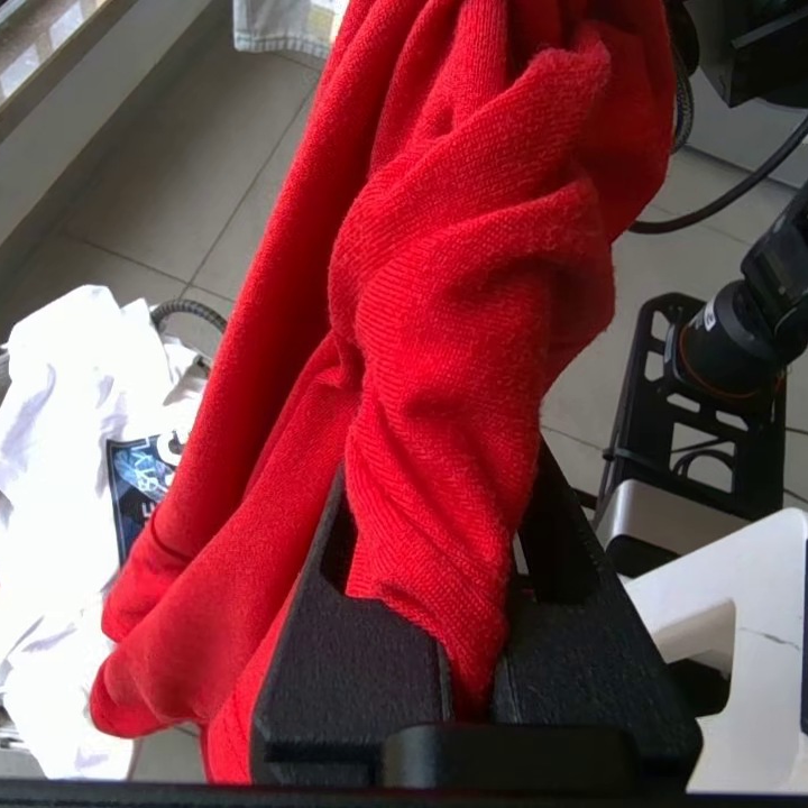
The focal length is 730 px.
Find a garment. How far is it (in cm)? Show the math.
Position in the image: (109, 383)
Endpoints: (12, 720), (97, 287)
Apparent span = sqrt((97 - 12)^2 + (720 - 287)^2) = 441 px
Real span ≈ 39.6 cm
Depth = focal length * real span / apparent span = 730 * 39.6 / 441 = 65.6 cm
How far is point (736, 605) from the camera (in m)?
0.379
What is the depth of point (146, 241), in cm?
120.6
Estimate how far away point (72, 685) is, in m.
0.570
